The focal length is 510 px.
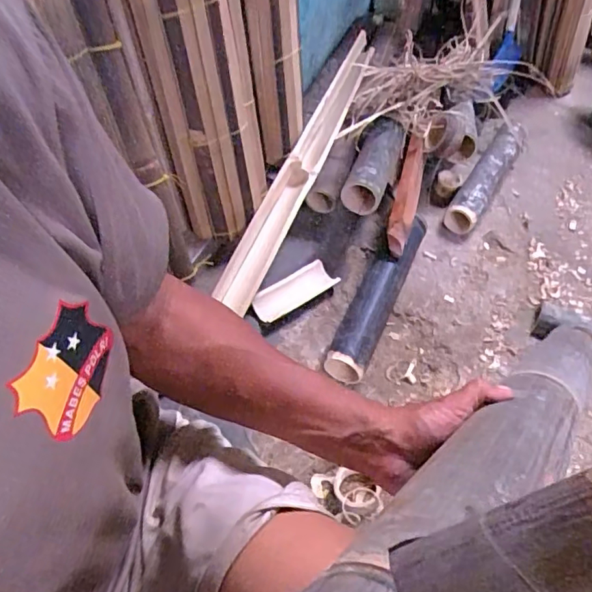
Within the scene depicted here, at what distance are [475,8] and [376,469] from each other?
1552mm

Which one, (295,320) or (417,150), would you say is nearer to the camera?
(295,320)

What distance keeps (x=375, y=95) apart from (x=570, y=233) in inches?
20.22

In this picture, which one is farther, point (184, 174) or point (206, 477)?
point (184, 174)

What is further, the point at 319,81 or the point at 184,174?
the point at 319,81

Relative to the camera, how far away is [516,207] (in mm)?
1147

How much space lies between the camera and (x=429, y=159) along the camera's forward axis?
3.528ft

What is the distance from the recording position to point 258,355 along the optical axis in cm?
42.6

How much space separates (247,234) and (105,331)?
696 mm

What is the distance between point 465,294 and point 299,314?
0.327 m

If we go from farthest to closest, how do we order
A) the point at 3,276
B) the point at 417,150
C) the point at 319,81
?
the point at 319,81
the point at 417,150
the point at 3,276

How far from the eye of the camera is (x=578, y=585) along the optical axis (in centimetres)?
15.2

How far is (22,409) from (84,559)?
0.466 ft

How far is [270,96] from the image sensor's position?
93.9 cm

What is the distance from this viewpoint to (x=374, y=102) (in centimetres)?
105.4

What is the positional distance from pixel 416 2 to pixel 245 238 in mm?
1130

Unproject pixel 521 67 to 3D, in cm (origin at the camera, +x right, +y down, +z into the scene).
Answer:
(54.7, -55.5, 122.5)

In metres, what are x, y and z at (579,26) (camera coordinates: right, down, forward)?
(0.795, -0.755, 1.412)

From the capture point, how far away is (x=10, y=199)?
0.190 m

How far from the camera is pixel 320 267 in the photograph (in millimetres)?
959

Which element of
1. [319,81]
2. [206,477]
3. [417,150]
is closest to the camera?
[206,477]

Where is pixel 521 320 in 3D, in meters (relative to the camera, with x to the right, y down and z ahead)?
(0.421, 0.045, 0.947)

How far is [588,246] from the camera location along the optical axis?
3.484 feet
